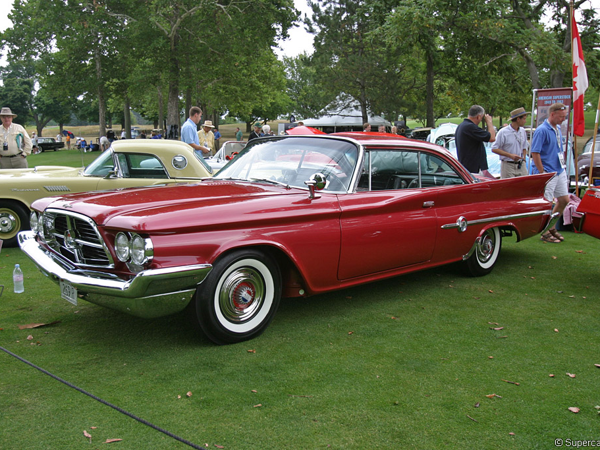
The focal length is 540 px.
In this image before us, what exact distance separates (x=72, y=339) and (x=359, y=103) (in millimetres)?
39335

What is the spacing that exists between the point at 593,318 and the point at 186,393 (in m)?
3.49

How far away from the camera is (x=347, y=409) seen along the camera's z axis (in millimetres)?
3047

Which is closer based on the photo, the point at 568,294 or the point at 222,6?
the point at 568,294

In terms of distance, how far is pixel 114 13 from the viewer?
25988 millimetres

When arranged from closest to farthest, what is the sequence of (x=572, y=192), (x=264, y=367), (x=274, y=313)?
(x=264, y=367)
(x=274, y=313)
(x=572, y=192)

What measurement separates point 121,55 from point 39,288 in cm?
2473

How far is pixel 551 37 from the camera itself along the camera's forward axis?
60.7 ft

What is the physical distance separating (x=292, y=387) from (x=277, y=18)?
24562mm

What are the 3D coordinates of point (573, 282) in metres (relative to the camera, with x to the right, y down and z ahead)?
(2.90, 0.61, 5.78)

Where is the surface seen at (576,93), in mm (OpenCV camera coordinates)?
(4197, -1999, 8302)

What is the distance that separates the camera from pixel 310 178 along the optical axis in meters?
4.53

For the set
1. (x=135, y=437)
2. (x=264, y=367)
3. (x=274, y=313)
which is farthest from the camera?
(x=274, y=313)

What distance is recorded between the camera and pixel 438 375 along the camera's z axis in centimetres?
351

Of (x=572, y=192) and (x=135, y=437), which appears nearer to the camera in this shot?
(x=135, y=437)

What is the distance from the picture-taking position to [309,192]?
4.30 m

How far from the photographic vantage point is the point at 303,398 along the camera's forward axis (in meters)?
3.16

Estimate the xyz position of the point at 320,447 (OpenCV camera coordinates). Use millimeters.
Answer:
(101, 1095, 2681)

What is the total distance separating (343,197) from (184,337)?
166 cm

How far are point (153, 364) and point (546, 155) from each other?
581 cm

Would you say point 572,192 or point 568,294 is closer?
point 568,294

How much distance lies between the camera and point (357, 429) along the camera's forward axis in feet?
9.35

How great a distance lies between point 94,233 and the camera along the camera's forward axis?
12.0 feet
